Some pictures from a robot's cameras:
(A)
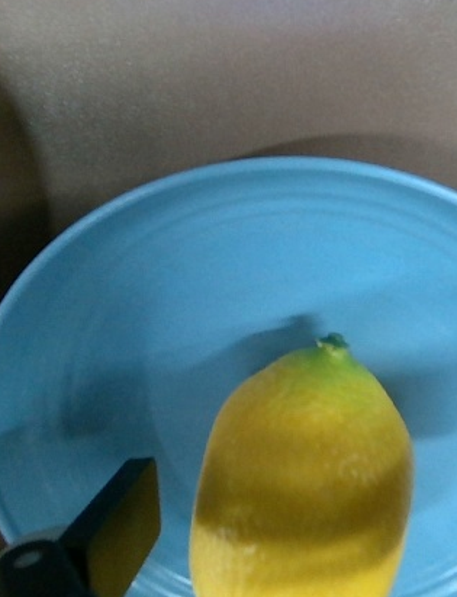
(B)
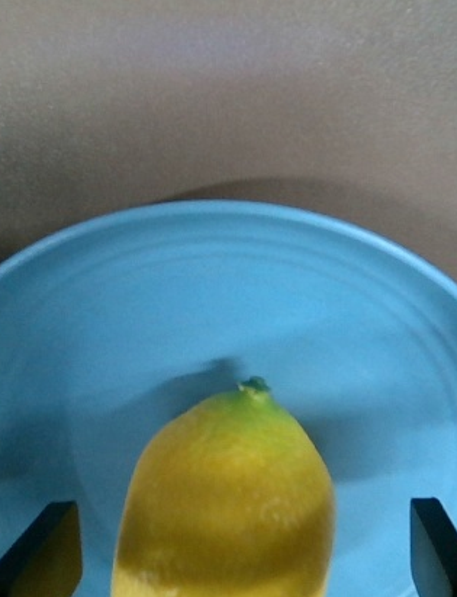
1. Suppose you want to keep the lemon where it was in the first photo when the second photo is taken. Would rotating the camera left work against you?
No.
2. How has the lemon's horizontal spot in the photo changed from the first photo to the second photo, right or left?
Left.
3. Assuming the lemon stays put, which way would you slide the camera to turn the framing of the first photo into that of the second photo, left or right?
Right.
